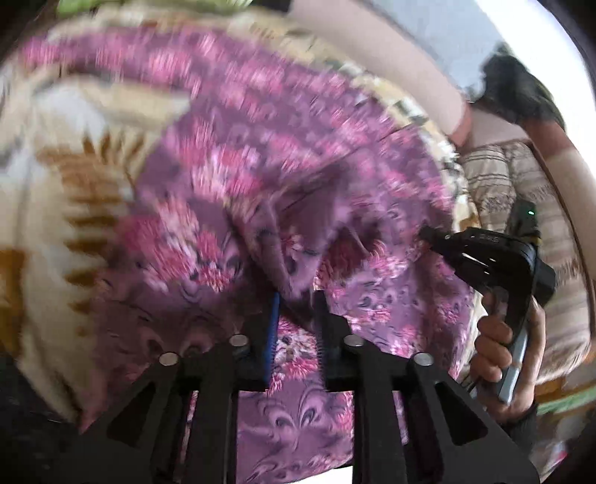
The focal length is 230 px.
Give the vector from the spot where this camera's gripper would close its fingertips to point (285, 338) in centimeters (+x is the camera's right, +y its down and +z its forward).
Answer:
(-0.7, 2.8, 1.3)

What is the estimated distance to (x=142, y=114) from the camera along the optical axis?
149 millimetres

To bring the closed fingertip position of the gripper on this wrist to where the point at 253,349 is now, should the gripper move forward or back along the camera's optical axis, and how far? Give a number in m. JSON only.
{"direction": "back", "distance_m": 0.052}

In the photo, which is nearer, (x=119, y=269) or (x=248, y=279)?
(x=119, y=269)

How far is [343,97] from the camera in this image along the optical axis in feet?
1.030

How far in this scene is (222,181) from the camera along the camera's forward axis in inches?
6.27

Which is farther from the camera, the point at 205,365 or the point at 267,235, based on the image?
the point at 267,235

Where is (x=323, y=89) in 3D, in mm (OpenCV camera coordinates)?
(43, -239, 295)

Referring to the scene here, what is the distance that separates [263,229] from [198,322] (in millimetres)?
72

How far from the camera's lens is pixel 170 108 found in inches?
6.64

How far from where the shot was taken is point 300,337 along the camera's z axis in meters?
0.149

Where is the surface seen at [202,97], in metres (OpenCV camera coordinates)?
(-0.089, -0.141, 0.174)

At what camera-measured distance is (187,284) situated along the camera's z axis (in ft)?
0.399

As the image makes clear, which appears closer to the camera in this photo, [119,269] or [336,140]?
[119,269]

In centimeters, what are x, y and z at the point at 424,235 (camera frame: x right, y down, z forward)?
(16.0, -1.1, 25.3)

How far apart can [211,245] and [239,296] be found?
36 millimetres

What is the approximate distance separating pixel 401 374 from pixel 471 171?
0.777m

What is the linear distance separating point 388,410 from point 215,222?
0.139 metres

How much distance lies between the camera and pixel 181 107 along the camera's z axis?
0.570 ft

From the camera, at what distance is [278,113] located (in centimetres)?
23.1

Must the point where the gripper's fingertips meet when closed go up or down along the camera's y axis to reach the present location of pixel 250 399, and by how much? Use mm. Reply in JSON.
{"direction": "down", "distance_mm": 62}

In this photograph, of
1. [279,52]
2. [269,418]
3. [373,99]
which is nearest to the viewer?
[269,418]

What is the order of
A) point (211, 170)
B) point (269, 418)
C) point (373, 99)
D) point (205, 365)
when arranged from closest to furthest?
point (205, 365) < point (269, 418) < point (211, 170) < point (373, 99)

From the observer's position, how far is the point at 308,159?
220 millimetres

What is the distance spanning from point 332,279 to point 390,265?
0.075 m

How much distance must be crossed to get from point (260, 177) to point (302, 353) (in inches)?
5.38

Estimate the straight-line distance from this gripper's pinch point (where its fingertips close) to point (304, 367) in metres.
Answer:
0.051
